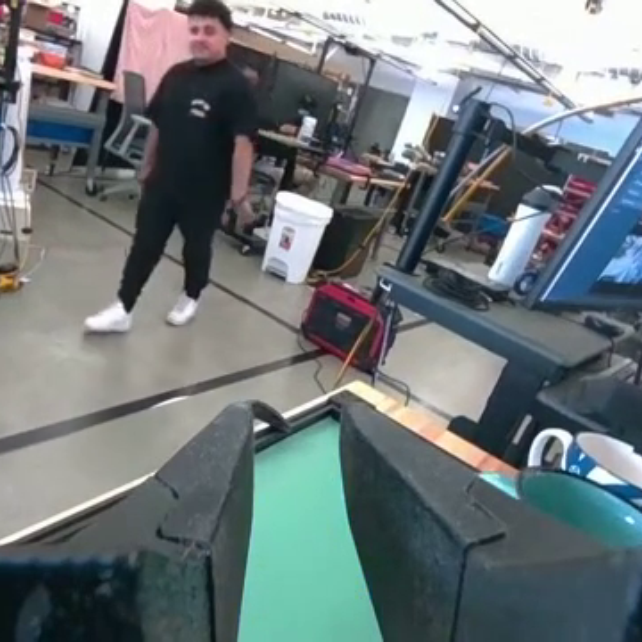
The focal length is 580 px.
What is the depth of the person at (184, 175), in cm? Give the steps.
True size: about 47.6 cm
Endpoints: (145, 164), (248, 194)
Apparent size = sqrt((248 - 145)^2 + (194 - 164)^2) = 107 px
Depth = focal length * true size / apparent size = 580 * 47.6 / 107 = 258.0 cm
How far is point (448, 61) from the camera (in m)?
4.891
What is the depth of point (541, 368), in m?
1.098
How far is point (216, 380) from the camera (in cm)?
255.4
